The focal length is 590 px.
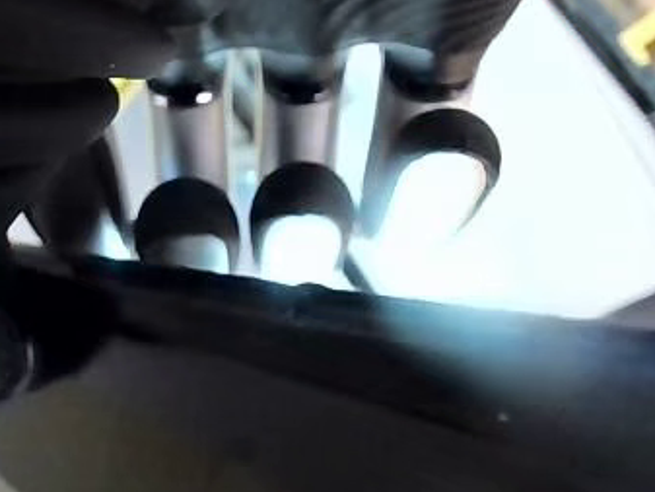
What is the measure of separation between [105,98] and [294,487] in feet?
0.17

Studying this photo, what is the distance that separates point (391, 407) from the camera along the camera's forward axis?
0.230 feet

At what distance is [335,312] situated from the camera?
0.08 m

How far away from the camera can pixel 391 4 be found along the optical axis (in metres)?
0.09

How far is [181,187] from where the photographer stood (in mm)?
120

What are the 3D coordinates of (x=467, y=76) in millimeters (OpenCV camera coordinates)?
(24, -30, 115)

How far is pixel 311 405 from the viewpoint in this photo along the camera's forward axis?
2.95 inches

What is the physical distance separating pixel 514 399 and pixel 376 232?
0.07 meters

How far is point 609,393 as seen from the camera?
6.3cm

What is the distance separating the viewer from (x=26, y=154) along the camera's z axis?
5.8cm

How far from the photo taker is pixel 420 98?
0.11m

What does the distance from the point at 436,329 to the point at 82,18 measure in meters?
0.05

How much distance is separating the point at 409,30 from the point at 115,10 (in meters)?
0.05

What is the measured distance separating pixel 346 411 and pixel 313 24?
0.06m

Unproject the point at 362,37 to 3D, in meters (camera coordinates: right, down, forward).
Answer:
(0.005, -0.032, 0.096)

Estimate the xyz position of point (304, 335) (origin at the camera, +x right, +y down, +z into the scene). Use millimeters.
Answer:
(-3, 12, 76)

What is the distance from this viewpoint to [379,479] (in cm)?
6.8
